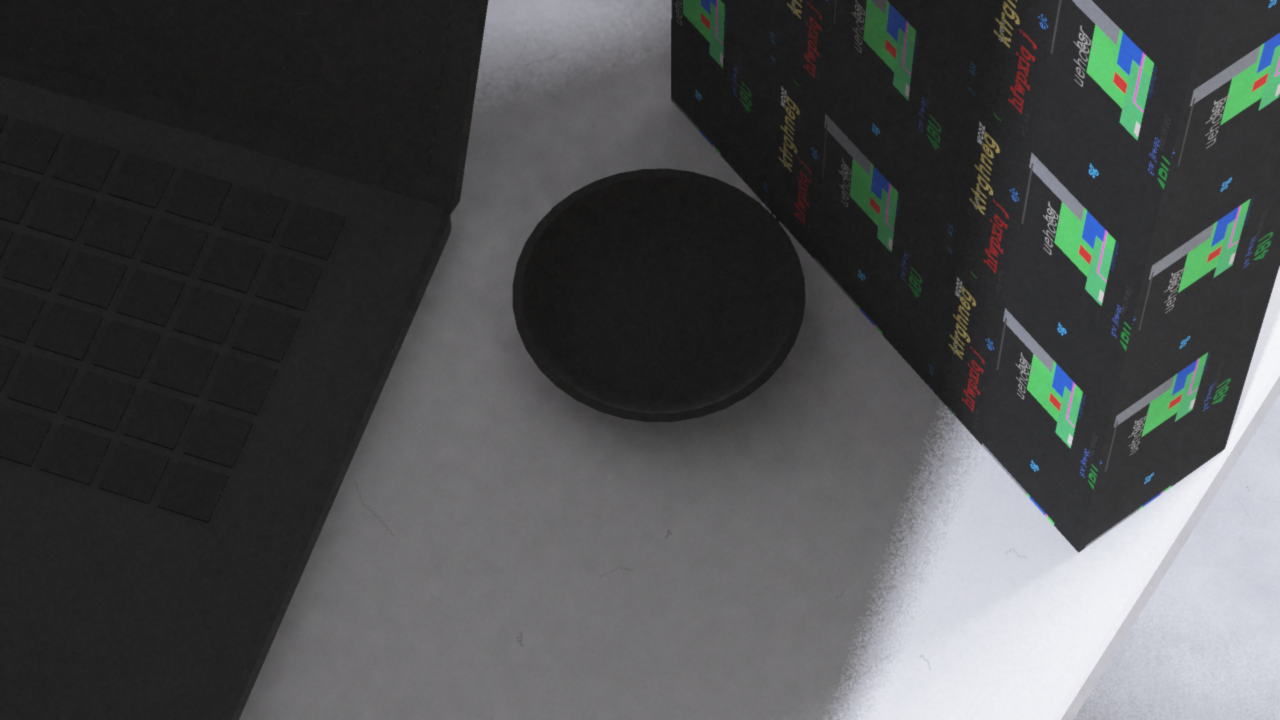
Operator: From the camera's viewpoint, is the spot at pixel <1244, 477> closer in than the spot at pixel <275, 289>? Answer in JSON.
Robot: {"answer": false}
Operator: What's the distance from my viewpoint to the spot at pixel <167, 19> in centimeters? Answer in JSON.
Robot: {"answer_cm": 109.3}
Operator: Looking at this photo, what's the depth of the bowl at pixel <658, 295> in centimeters? Answer in JSON.
Robot: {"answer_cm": 109.2}
